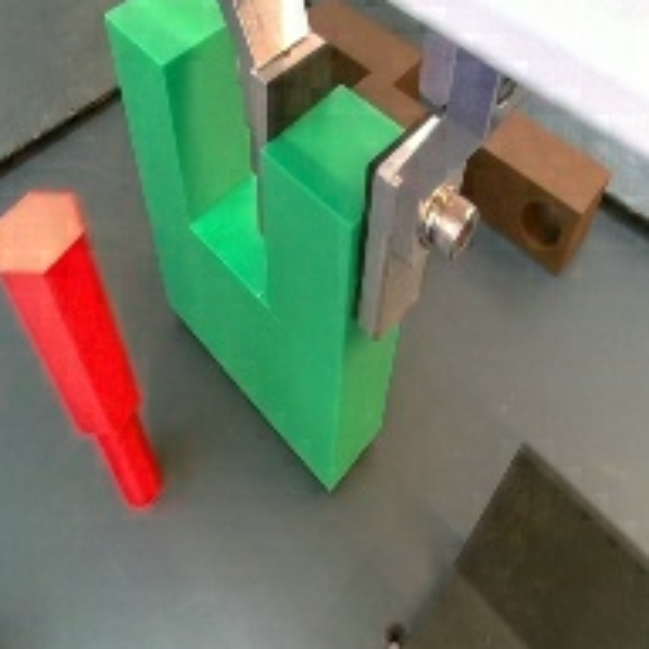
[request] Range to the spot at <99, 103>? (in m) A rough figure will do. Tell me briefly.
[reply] From the viewpoint of this photo, the spot at <99, 103> is 0.31 m away.
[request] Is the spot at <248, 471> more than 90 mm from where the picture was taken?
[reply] yes
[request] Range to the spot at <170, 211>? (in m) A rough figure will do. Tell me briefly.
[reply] Looking through the camera, the spot at <170, 211> is about 0.21 m away.
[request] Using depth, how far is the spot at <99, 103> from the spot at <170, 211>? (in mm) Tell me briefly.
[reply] Straight-line distance, the spot at <99, 103> to the spot at <170, 211>: 147 mm.
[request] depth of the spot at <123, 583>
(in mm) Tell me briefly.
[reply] The camera sees the spot at <123, 583> at a depth of 180 mm.
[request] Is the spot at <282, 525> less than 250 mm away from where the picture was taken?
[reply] yes
